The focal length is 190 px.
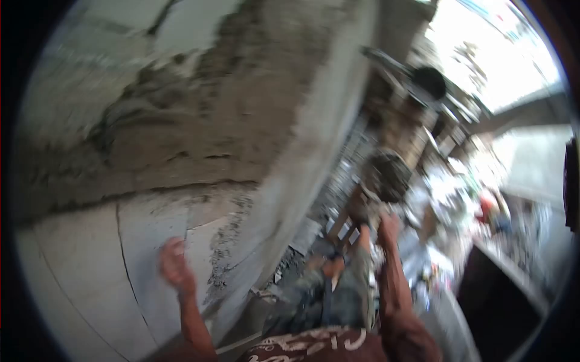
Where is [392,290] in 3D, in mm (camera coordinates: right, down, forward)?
(255, 278, 380)

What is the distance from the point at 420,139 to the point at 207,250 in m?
1.178

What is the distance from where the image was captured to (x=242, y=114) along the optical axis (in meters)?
0.399

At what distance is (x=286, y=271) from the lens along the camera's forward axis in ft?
11.474

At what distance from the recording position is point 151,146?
0.741 ft

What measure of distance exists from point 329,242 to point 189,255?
86.5cm

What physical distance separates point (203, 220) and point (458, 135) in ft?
5.514

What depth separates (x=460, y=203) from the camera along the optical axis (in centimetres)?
136.5

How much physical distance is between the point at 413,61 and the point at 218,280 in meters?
1.681

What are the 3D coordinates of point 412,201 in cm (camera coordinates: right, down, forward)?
(178.1, 26.2, 239.8)

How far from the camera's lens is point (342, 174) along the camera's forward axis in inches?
106.40

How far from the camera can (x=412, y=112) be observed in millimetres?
883

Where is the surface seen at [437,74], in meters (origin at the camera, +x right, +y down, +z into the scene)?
(0.736, -0.567, 0.614)

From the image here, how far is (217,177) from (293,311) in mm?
503

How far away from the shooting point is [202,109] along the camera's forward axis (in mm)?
293

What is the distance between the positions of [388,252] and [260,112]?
1.810ft

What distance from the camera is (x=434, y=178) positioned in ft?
6.469

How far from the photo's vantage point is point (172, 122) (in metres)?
0.244
